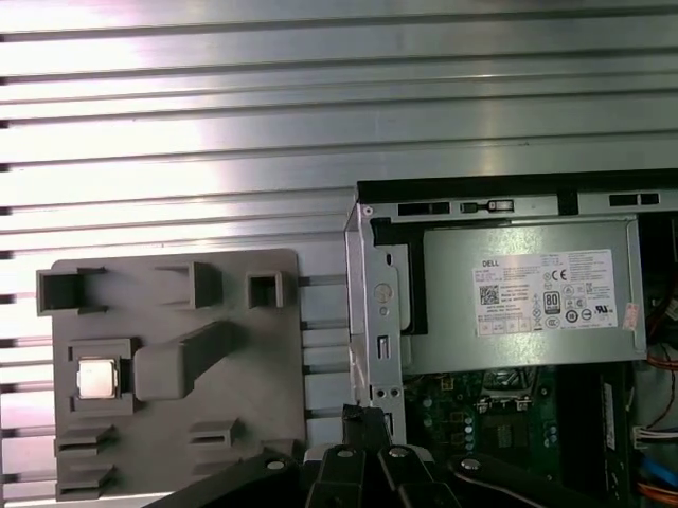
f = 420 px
<question>Say the depth of the cpu. Use cm. No need to be exact.</question>
<answer>Approx. 35 centimetres</answer>
<question>Would you mind estimating how wide the cpu is (cm)? No need to be exact.</question>
<answer>Approx. 3 centimetres</answer>
